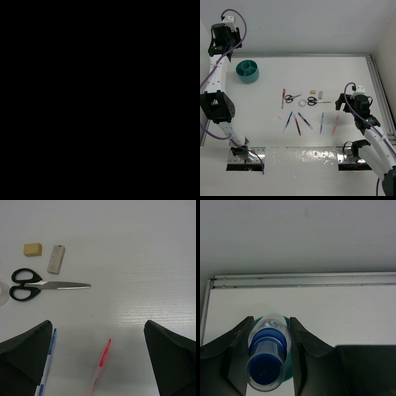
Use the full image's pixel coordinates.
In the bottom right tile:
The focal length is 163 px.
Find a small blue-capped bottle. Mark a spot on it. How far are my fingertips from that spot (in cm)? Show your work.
Where the fingertips would meet: pixel (271, 319), depth ≈ 14.9 cm
Small blue-capped bottle: pixel (267, 355), depth ≈ 8.6 cm
Forward = object depth − fingertip depth = 8.6 − 14.9 = -6.3 cm
Right of the fingertips ≈ 0.1 cm
Down from the fingertips ≈ 1.2 cm
Total distance = √(forward² + right² + down²) = √((-6.3)² + 0.1² + 1.2²) = 6.4 cm
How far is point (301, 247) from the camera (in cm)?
44.6
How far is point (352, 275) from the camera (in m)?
0.53
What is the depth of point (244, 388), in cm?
10.5
